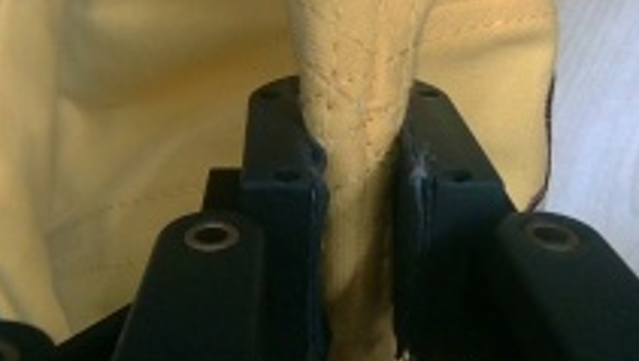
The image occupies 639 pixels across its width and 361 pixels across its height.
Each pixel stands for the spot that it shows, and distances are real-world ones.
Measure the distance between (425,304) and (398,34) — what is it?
3.7 cm

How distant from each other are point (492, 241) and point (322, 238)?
25mm

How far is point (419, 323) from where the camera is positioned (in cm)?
8.5

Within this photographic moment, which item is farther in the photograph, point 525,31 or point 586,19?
point 586,19

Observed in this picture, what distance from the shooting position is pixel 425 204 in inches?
3.22

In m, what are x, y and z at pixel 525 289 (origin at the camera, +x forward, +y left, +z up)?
(0.068, -0.020, -0.011)

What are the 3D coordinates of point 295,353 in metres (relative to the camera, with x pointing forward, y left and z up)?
(0.084, 0.003, -0.021)

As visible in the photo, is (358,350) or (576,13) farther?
(576,13)

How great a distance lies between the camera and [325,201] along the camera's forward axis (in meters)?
0.087

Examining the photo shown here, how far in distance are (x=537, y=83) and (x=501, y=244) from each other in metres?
0.078

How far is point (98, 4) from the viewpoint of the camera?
5.79 inches

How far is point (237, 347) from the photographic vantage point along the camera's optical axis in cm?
5.9

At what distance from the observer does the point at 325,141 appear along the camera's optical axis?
3.57 inches

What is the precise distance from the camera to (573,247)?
0.073 m

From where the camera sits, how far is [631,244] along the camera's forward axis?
302mm

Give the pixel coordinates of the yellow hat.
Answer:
[277, 7]

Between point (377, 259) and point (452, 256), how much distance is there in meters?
0.015
